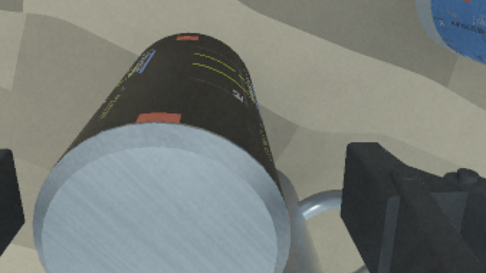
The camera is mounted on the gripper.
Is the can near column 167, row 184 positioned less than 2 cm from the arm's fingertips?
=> no
